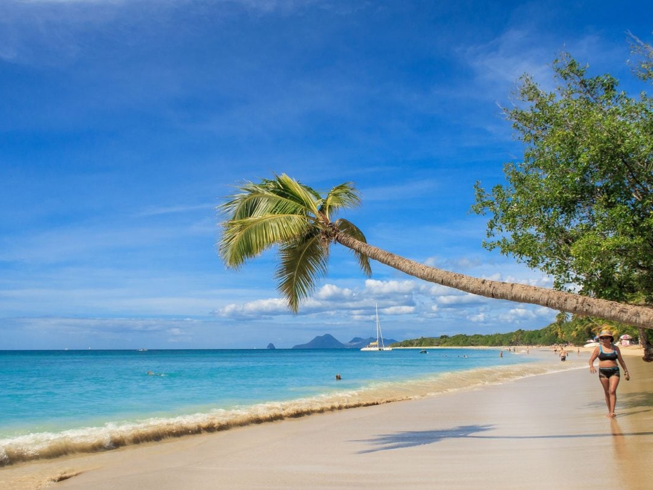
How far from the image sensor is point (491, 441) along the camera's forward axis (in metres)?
7.96

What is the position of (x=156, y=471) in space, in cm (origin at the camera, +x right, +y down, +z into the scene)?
(-244, 326, 737)

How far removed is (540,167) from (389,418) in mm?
6707

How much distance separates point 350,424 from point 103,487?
233 inches

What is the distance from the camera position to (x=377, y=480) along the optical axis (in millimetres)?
5797

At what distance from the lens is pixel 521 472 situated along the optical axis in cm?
564

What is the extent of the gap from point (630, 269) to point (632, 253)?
84cm

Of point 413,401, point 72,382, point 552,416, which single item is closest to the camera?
point 552,416

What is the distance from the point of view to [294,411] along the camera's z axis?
1409 cm

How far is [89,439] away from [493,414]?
8826 mm

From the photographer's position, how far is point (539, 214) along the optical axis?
9219mm

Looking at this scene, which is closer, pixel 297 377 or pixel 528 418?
pixel 528 418

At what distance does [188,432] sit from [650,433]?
349 inches

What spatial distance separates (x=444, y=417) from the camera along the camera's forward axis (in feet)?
38.9

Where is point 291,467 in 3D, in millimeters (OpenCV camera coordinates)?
(-469, 2994, 6900)

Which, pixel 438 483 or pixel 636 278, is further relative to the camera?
pixel 636 278

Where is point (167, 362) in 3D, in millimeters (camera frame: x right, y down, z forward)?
(-22713, 16728, 73299)

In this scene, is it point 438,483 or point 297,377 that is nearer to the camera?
point 438,483

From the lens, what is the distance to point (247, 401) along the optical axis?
1848 cm

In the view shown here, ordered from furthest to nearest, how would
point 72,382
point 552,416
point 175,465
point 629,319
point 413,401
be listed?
point 72,382 → point 413,401 → point 552,416 → point 175,465 → point 629,319

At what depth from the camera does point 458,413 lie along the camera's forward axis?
12496 mm

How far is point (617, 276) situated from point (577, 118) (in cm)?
283

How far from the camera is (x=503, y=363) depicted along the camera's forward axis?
5073 cm
